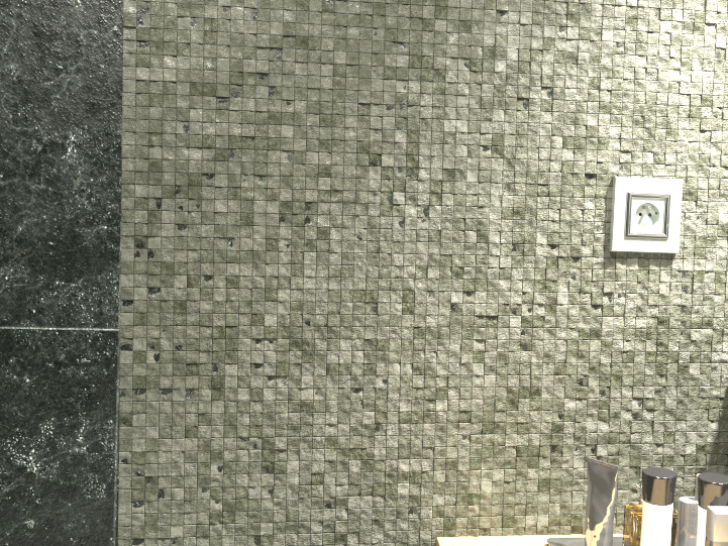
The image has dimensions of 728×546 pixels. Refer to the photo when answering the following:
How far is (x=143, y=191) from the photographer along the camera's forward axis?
143 centimetres

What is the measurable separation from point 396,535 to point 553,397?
0.36 m

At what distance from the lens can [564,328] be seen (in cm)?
150

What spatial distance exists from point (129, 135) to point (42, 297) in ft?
0.94

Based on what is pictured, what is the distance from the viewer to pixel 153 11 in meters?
1.40

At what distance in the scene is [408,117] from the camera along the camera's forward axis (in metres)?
1.44

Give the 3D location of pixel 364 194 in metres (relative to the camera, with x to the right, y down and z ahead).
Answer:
(0.00, -0.13, 1.45)

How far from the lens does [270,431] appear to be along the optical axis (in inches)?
58.3

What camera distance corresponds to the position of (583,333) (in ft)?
4.92

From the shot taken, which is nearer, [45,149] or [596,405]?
[45,149]

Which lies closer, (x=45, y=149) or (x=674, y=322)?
(x=45, y=149)

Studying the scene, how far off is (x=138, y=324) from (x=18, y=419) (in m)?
0.24

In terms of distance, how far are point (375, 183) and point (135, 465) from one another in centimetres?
60

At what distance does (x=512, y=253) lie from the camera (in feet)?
4.85

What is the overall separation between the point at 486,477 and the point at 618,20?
81 cm

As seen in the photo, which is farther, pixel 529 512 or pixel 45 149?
pixel 529 512

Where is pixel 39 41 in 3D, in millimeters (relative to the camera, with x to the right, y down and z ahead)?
(-497, -358, 1397)

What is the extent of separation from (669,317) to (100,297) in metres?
0.95

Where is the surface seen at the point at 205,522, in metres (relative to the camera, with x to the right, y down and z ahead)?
(-0.26, 0.41, 1.49)

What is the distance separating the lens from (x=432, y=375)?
149 cm

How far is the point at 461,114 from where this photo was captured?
1446 mm
